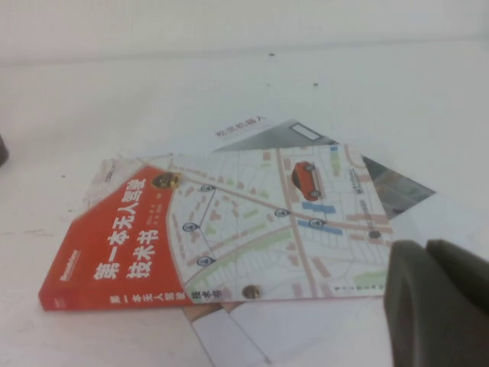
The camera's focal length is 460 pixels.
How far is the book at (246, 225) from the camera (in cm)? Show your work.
True size ≈ 24.5 cm
Opposite edges: (66, 235), (388, 218)
Size in the image = sqrt((388 - 66)^2 + (235 - 218)^2) = 322 px
Distance = focal length * true size / size in the image = 460 * 24.5 / 322 = 35.0 cm
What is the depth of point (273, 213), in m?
0.363
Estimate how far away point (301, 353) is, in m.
0.280
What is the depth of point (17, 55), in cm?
79.4
